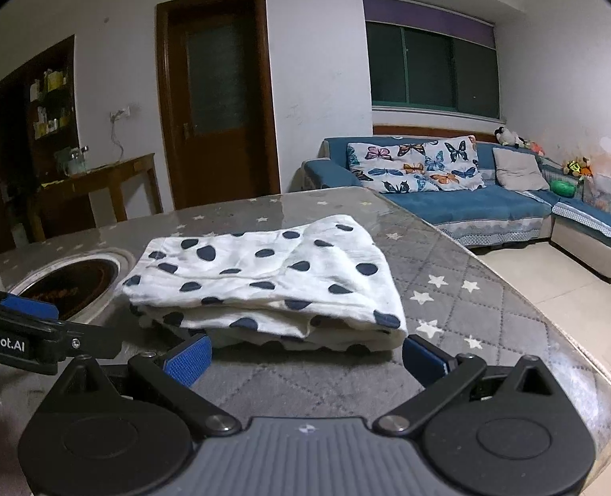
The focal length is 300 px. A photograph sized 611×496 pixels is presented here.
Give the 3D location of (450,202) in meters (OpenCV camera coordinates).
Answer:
(0.904, -0.297, 1.671)

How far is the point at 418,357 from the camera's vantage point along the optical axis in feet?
0.343

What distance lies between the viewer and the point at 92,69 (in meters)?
1.583

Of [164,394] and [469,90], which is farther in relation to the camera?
[469,90]

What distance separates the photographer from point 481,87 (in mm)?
2645

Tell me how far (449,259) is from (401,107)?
109.22 inches

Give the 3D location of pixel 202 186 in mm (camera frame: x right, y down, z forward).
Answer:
(-861, -521, 2344)

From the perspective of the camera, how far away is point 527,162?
2080mm

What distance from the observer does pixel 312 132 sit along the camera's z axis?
7.003 feet

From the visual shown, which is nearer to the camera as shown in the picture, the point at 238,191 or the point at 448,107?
the point at 238,191

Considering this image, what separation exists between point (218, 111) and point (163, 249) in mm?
2261

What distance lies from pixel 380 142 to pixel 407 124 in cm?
72.0

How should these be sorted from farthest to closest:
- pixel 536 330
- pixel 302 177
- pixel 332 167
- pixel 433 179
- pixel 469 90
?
pixel 469 90 → pixel 302 177 → pixel 433 179 → pixel 332 167 → pixel 536 330

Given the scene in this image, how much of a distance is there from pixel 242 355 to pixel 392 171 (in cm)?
199.1

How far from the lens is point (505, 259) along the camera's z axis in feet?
5.325

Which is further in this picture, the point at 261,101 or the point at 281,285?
the point at 261,101

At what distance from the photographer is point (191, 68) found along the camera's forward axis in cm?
198.4

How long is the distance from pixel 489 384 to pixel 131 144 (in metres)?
2.481

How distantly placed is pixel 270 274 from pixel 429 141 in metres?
2.296

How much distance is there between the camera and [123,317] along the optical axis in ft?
0.843

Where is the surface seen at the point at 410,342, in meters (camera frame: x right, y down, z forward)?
(0.044, 0.039, 0.114)

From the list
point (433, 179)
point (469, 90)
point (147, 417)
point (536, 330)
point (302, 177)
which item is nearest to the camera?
point (147, 417)

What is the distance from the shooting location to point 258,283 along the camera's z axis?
0.743 feet
